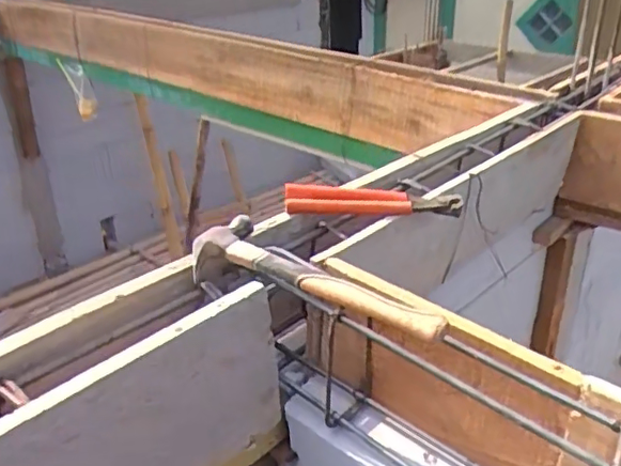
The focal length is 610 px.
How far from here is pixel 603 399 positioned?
1.617 feet

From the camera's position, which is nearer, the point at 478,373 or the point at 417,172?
the point at 478,373

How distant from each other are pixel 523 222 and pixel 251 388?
0.747 m

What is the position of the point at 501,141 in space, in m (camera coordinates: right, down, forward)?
(0.340, -0.162, 1.097)

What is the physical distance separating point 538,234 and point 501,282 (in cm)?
14.4

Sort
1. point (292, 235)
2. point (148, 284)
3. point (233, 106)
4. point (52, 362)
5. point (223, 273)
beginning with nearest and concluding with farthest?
1. point (52, 362)
2. point (148, 284)
3. point (223, 273)
4. point (292, 235)
5. point (233, 106)

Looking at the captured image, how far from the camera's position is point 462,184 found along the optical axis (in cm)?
89.3

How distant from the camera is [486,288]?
3.758 ft

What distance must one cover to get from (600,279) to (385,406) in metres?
1.320

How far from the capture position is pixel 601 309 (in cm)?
189.8

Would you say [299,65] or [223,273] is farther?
[299,65]

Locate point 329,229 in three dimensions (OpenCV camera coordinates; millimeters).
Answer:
(24, -5, 785)

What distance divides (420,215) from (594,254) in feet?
3.464

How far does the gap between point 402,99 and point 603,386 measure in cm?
105.9

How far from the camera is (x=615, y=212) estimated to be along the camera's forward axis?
3.949 feet

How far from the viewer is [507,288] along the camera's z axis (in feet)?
3.949

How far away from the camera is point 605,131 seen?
117.7cm

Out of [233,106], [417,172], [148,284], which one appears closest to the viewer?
[148,284]

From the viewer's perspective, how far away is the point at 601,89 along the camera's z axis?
1416 millimetres

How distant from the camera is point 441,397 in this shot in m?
0.613

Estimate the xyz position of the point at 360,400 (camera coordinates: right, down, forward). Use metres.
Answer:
(0.055, 0.185, 0.679)

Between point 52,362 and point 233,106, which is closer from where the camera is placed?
point 52,362

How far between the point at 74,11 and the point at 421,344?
1.693 metres
